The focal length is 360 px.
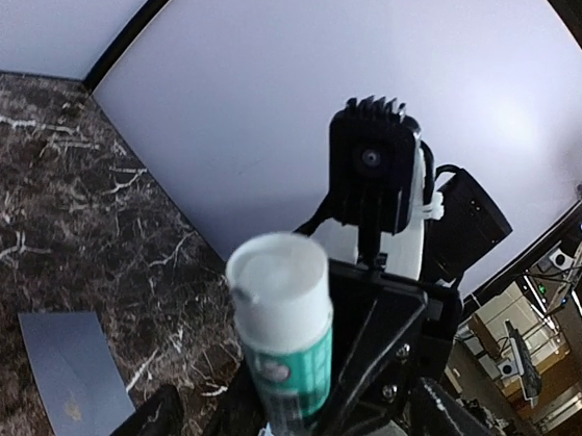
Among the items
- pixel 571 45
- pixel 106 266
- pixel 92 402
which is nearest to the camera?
pixel 92 402

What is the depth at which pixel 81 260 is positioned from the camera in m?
0.435

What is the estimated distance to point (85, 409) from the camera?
0.299 m

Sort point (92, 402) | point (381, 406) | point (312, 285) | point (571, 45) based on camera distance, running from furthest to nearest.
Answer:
1. point (571, 45)
2. point (92, 402)
3. point (381, 406)
4. point (312, 285)

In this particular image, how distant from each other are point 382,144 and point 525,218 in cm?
72.2

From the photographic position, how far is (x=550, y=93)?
60.1cm

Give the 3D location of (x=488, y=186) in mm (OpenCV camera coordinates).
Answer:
(418, -65, 676)

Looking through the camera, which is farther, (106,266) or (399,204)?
(106,266)

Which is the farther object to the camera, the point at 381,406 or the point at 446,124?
the point at 446,124

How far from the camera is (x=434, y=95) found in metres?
0.662

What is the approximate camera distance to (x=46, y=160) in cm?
48.4

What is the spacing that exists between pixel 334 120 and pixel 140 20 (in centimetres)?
83.1

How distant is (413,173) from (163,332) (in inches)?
17.87

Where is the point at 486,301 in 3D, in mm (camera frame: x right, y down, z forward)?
(442, 189, 712)

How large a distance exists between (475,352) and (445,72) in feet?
2.099

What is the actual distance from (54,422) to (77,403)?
0.038 meters

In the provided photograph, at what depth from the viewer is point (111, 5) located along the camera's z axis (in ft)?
2.057

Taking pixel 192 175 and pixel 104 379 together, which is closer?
pixel 104 379

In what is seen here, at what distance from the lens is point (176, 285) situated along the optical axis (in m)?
0.571

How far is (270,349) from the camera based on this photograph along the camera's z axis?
7.4 cm

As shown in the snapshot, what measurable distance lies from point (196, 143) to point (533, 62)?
2.555 feet

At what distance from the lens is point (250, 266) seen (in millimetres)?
75

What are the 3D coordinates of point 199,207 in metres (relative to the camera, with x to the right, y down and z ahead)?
(-0.213, -0.024, 0.813)
